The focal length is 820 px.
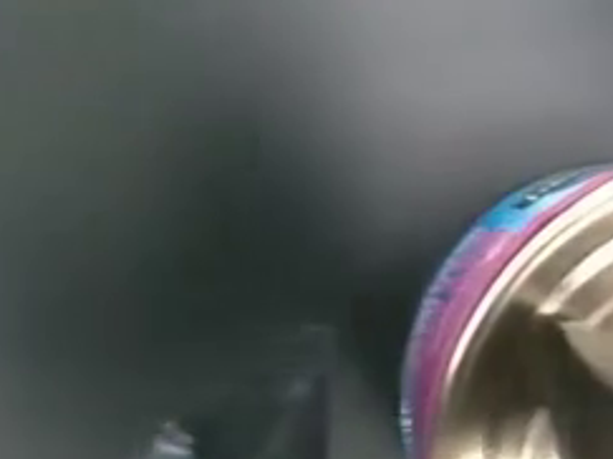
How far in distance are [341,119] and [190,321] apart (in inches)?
1.59

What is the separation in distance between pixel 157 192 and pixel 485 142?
0.174 ft

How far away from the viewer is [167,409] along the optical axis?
0.14m

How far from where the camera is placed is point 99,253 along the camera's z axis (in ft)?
0.43

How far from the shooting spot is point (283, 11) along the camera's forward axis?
0.13m

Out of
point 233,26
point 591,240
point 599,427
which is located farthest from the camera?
point 233,26

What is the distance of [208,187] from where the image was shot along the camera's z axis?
131mm

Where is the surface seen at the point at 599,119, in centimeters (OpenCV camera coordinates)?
(4.9, -1.8, 13.2)

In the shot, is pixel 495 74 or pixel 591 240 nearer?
pixel 591 240

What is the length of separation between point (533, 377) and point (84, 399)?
7.9 centimetres

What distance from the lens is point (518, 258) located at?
9.3cm

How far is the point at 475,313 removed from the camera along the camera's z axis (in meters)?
0.09

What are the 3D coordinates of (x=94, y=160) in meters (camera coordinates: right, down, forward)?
(-0.032, -0.011, 0.130)

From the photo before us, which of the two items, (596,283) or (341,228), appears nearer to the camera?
(596,283)

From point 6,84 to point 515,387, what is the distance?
0.09 m

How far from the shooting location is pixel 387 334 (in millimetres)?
135

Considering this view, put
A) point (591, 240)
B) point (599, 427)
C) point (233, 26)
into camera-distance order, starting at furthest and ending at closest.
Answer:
point (233, 26) → point (591, 240) → point (599, 427)

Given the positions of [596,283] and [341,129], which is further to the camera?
[341,129]

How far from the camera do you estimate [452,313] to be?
0.10 metres

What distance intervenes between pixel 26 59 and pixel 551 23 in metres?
0.08

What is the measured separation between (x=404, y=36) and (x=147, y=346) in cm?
6.4

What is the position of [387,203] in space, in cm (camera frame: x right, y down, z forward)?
(1.3, -0.4, 13.2)

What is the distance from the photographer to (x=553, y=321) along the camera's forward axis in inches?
3.54
